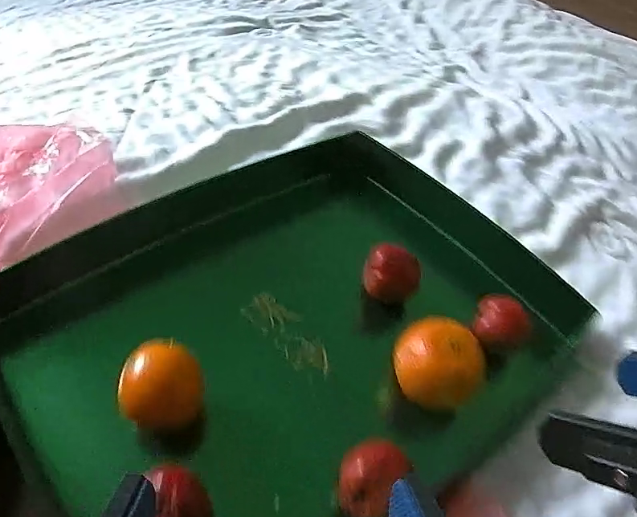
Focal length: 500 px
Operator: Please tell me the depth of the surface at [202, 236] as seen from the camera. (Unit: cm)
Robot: 30.6 centimeters.
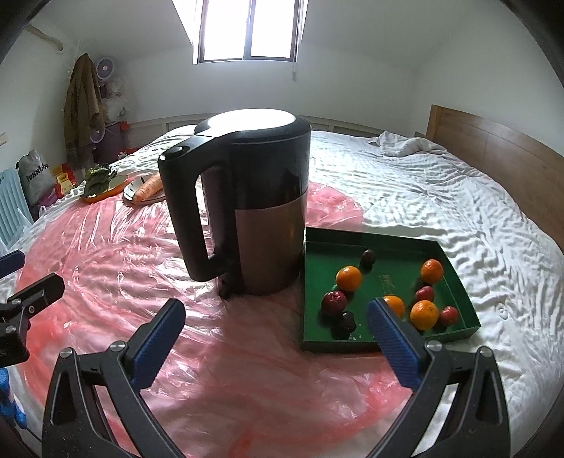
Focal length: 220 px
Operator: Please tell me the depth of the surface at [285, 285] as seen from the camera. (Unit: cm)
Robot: 32.0 centimeters.
